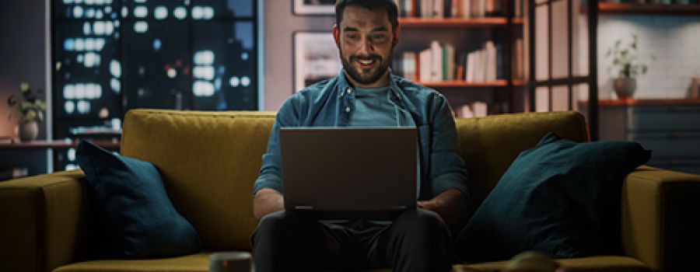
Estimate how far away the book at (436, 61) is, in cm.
553.9
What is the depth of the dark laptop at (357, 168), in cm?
153.2
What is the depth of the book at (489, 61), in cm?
555.5
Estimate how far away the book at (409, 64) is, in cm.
552.3
